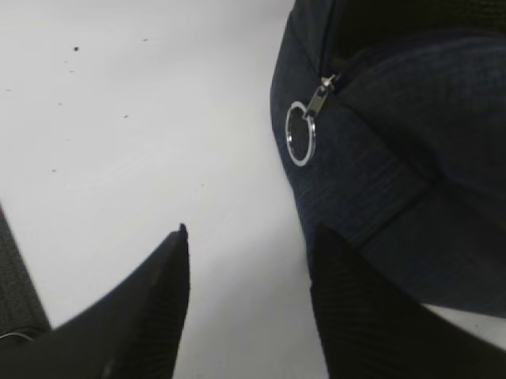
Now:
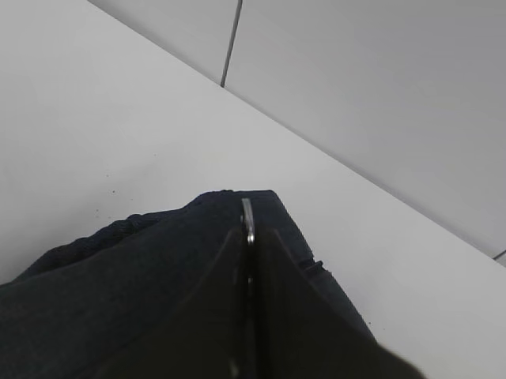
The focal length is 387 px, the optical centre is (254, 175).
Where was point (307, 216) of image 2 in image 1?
out of view
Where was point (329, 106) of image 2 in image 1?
out of view
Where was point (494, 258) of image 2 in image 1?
out of view
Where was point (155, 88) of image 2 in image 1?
out of view
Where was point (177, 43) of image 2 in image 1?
out of view
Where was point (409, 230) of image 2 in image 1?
out of view
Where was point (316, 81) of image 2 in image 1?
out of view
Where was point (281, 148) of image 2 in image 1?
out of view
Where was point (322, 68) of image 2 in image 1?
out of view
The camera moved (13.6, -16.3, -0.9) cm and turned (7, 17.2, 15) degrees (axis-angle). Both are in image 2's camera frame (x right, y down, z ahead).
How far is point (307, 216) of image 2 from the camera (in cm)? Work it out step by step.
Match in image 1: out of view, so can't triangulate
Estimated depth ≈ 42.6 cm
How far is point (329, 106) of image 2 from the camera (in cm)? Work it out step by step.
Match in image 1: out of view, so can't triangulate
Estimated depth ≈ 45.6 cm
